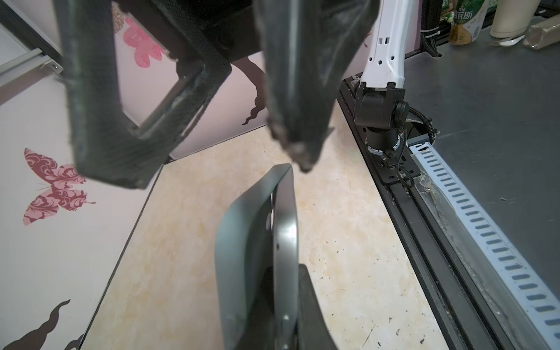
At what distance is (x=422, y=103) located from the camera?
0.480m

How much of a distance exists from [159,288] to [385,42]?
653 millimetres

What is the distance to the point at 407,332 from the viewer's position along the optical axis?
0.860 feet

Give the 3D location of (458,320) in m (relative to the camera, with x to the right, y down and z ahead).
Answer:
(0.226, 0.185, 0.252)

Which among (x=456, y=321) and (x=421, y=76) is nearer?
(x=456, y=321)

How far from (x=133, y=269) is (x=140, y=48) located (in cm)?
57.6

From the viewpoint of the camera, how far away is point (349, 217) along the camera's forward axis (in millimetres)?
383

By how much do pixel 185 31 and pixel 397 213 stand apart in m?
0.394

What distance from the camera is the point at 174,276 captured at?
453 mm

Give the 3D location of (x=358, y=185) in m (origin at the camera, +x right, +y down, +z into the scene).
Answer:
(0.161, 0.037, 0.416)

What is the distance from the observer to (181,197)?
619 mm

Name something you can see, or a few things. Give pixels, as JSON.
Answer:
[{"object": "grey phone case", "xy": [242, 242]}]

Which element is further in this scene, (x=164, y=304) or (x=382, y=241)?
(x=164, y=304)

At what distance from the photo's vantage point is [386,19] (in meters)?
0.308

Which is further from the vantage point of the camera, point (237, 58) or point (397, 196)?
point (397, 196)

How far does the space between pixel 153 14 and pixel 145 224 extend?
690mm

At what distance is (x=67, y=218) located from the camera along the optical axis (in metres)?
0.520

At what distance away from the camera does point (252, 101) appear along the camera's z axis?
0.704m
